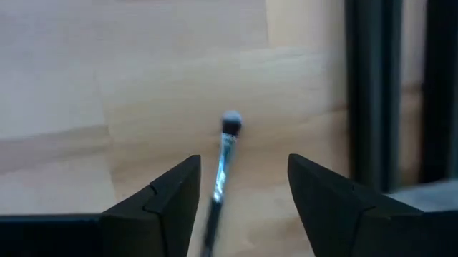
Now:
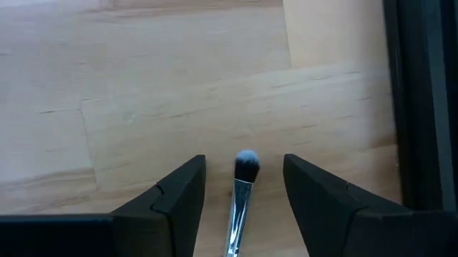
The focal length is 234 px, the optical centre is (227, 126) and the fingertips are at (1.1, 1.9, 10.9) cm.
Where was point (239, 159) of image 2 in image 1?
[226, 119]
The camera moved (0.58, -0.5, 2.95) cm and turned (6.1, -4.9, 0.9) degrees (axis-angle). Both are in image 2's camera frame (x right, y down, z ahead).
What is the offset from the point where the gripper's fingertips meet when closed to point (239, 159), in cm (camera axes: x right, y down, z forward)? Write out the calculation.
Same point in image 1: (226, 119)
Lens distortion: small
Corrected for the turn = (226, 119) rotated by (-6.1, 4.9, -0.9) degrees = (246, 144)
Parallax in y = 144 - 159 = -15 px
Pixels from centre = 144 - 126 = 18 px
Depth = (focal length * move down - pixels from centre * move ahead) / parallax = (234 * (-0.5) - 18 * 2.95) / (-15) = (-117 - 53.1) / (-15) = -170.1 / (-15) = 11.3 cm
Right of the camera = (x - centre x) * depth / focal length = (239 - 227) * 11.3 / 234 = 0.6 cm
Down from the camera = (y - centre y) * depth / focal length = (159 - 126) * 11.3 / 234 = 1.6 cm
From the fingertips = (right, down, depth) - fingertips = (0.6, 1.6, 11.3) - (1.1, 1.9, 10.9) = (-0.5, -0.3, 0.4) cm
Between the fingers? yes
